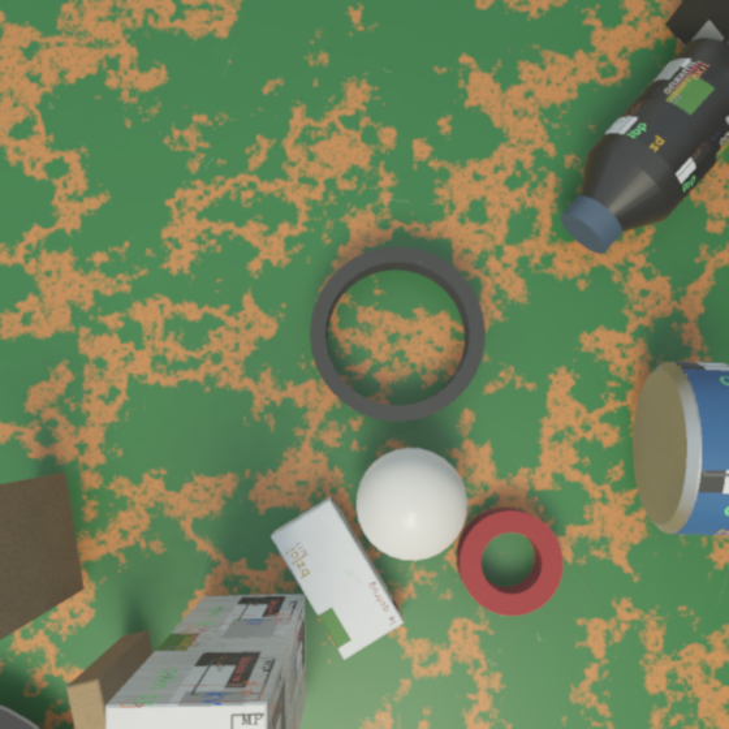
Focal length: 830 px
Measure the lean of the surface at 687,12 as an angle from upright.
approximately 0°

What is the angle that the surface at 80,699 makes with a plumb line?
approximately 90°

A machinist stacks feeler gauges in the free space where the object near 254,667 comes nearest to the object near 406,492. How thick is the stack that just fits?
approximately 0.049 m

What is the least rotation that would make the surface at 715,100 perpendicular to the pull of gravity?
approximately 7°

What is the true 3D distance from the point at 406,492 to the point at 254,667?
approximately 0.116 m

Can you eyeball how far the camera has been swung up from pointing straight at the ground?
approximately 4°

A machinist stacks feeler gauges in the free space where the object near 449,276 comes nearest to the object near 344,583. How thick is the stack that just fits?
approximately 0.048 m

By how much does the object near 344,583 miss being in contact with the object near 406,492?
approximately 0.007 m

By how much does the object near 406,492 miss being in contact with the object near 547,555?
approximately 0.008 m

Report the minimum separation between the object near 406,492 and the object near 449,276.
approximately 0.014 m

